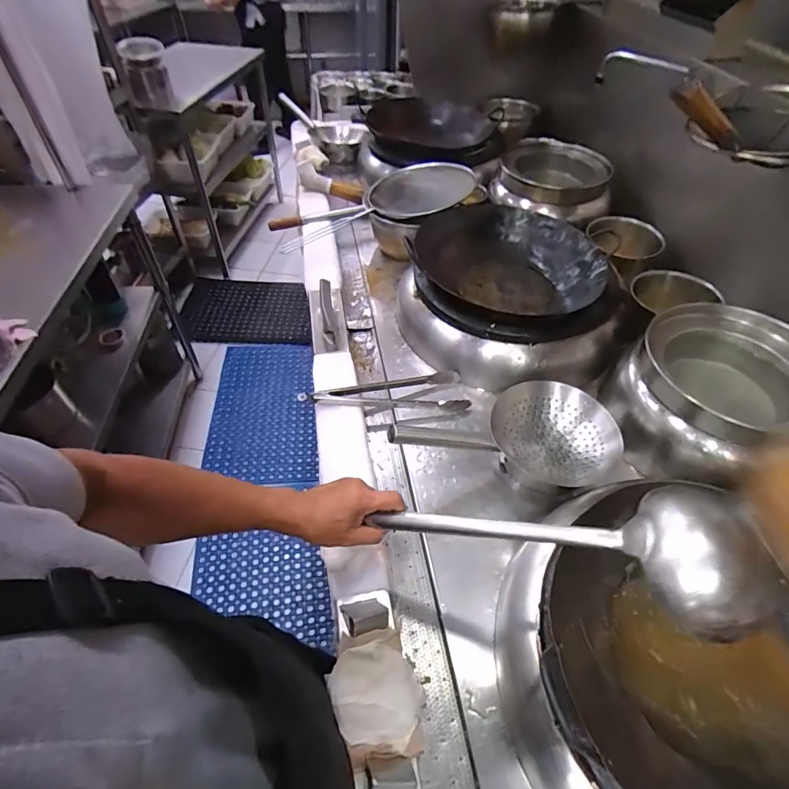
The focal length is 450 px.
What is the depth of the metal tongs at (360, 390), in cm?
92.9
